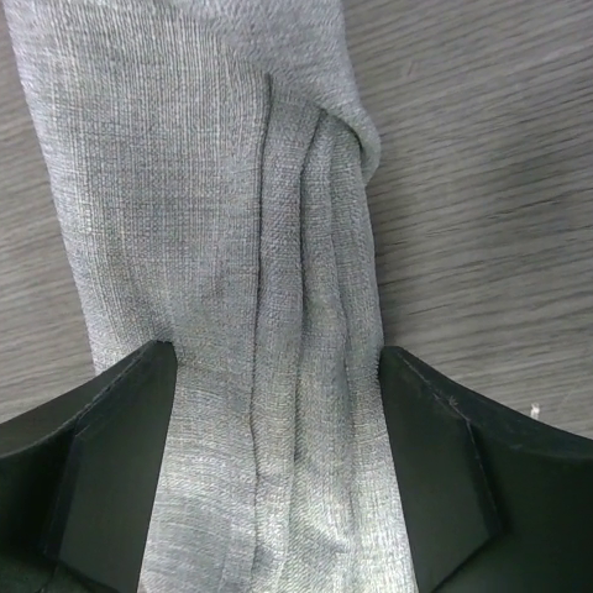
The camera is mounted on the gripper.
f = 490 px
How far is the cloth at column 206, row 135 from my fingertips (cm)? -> 6.7 centimeters
